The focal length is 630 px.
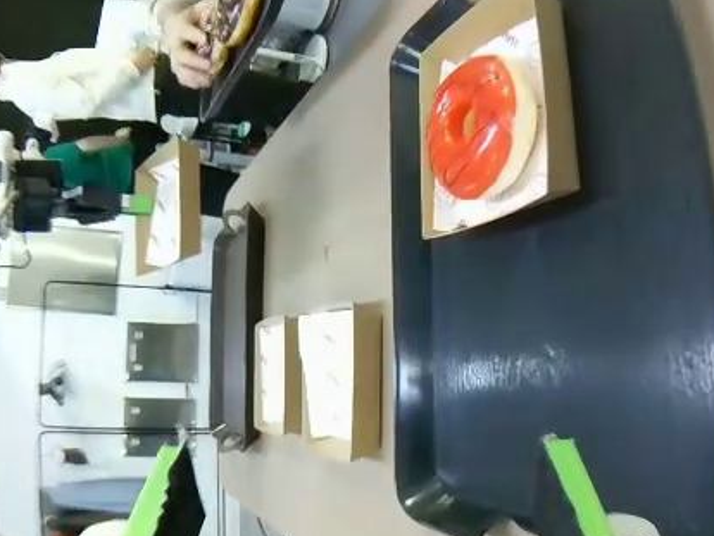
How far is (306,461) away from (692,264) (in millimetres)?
542

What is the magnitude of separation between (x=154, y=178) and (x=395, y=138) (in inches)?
13.59

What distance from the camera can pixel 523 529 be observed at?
1.138 feet

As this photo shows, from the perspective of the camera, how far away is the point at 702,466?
240 mm

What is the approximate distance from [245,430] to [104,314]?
136.53 inches

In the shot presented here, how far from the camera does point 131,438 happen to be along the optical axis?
3.94m

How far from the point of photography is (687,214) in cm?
26.3

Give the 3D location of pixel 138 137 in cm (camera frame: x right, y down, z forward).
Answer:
(-104.3, -63.1, 283.6)

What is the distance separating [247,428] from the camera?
89.2 centimetres

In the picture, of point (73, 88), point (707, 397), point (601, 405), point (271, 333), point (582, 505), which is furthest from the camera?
point (73, 88)

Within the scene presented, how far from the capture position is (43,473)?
3.68 meters

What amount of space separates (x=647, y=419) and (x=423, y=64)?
290 millimetres

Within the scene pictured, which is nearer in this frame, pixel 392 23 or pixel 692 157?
pixel 692 157

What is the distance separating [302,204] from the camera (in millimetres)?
783

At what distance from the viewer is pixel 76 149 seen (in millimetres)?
2593

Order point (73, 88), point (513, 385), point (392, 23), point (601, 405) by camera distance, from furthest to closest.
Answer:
point (73, 88), point (392, 23), point (513, 385), point (601, 405)

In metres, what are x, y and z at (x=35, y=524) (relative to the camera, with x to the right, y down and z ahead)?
(-2.168, 1.716, 3.584)

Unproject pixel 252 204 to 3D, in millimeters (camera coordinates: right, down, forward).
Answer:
(-171, -105, 1016)

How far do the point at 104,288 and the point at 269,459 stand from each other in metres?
3.57

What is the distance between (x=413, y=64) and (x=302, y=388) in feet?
1.29

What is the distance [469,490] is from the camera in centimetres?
40.4

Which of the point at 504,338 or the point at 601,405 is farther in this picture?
the point at 504,338

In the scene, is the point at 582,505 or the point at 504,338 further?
the point at 504,338
